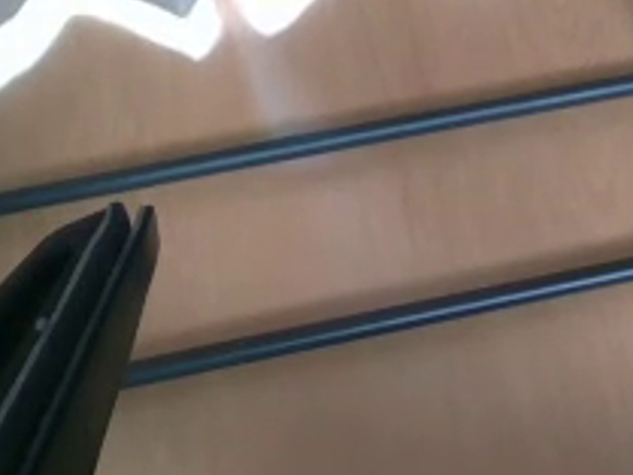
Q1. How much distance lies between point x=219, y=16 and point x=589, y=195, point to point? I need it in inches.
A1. 14.5 in.

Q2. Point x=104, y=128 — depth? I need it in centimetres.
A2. 88.3 cm.

